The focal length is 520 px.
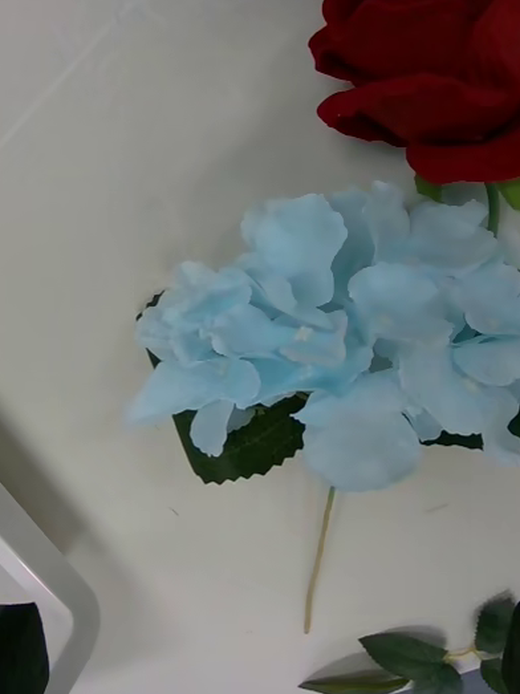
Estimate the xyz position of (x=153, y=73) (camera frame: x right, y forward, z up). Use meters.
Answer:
(-0.040, 0.201, 0.104)

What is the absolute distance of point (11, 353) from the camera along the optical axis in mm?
253

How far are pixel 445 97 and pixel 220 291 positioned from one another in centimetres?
8.8

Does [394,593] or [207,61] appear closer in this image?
[207,61]

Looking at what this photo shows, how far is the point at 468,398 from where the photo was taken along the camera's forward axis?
155 mm

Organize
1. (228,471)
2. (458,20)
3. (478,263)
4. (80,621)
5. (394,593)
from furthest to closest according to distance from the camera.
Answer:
(394,593) → (80,621) → (228,471) → (478,263) → (458,20)

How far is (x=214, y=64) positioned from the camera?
19.9cm

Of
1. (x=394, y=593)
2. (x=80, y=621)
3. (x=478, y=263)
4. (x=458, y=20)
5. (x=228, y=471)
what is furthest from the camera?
(x=394, y=593)

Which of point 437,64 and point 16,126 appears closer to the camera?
point 437,64

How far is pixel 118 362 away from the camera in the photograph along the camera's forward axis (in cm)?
25.4

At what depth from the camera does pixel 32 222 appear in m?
0.226

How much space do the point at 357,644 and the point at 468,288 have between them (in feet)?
0.916

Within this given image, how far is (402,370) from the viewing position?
6.00 inches

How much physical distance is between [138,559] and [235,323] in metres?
0.210

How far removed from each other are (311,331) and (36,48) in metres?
0.152

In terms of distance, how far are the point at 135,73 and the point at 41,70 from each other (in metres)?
0.036

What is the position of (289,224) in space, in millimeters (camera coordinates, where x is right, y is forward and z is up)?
(10, 170, 40)

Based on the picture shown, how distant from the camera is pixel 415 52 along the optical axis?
0.472ft

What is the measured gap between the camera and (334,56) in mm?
158

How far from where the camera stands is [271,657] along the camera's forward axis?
0.347 metres

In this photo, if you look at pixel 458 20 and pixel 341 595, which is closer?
pixel 458 20

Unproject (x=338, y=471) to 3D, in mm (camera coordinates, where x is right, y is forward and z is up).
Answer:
(24, 154, -37)

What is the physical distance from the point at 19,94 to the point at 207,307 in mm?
118
